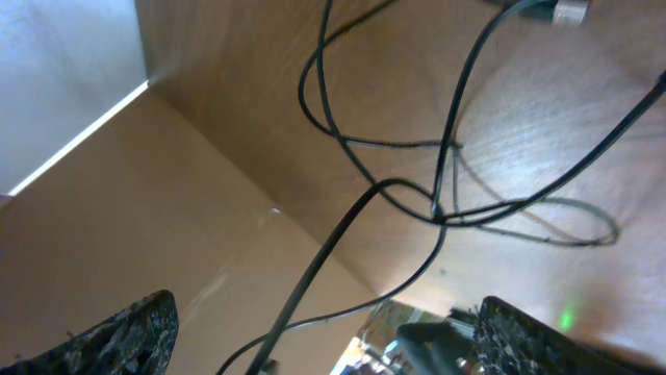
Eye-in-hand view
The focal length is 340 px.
The surface at <198, 138> has a depth from the camera of 0.82m.
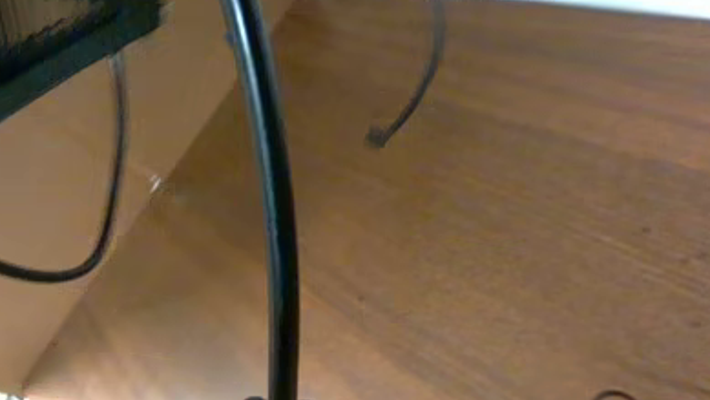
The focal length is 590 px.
The surface at <212, 284> has a depth from the camera of 0.75m.
